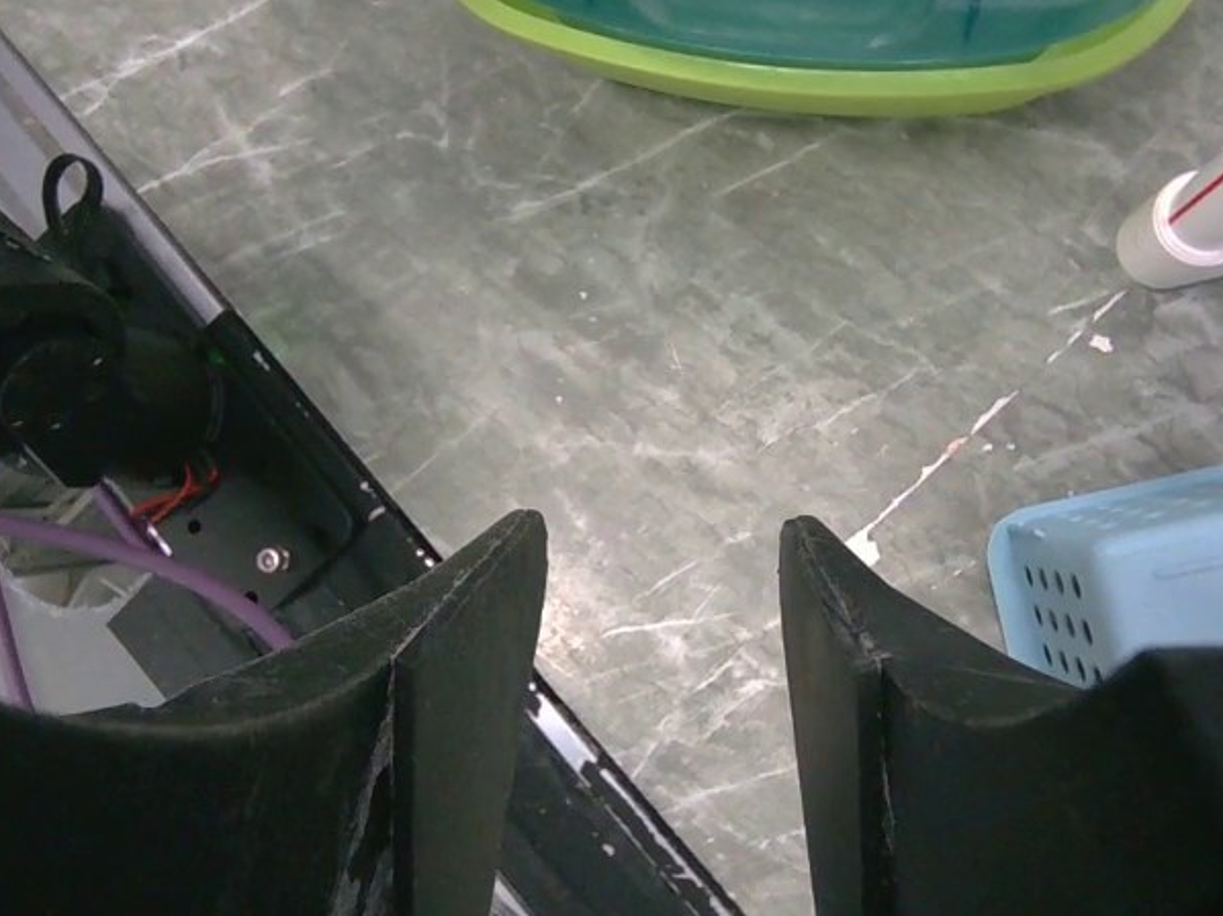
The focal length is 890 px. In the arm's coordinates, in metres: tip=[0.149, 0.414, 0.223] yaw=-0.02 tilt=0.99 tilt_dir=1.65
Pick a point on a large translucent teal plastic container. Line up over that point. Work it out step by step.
Large translucent teal plastic container: at (792, 7)
Where the gripper would land: (763, 527)
Offset right in the image ≈ 0.019 m
Offset up in the image ≈ 0.144 m
Image right, in the arm's axes = (cos(yaw), sin(yaw)) = (cos(-0.02), sin(-0.02)) = (1.000, -0.020)
Image up, in the arm's axes = (-sin(yaw), cos(yaw)) = (0.020, 1.000)
Move = offset right × image right + offset up × image up = 0.019 × (1.000, -0.020) + 0.144 × (0.020, 1.000) = (0.022, 0.144) m
Goal = tip + move = (0.149, 0.414) + (0.022, 0.144) = (0.171, 0.558) m
Length of the move = √(0.022² + 0.144²) = 0.146 m
Lined up before moving (within 0.02 m)? 0.146 ≥ 0.02, so no
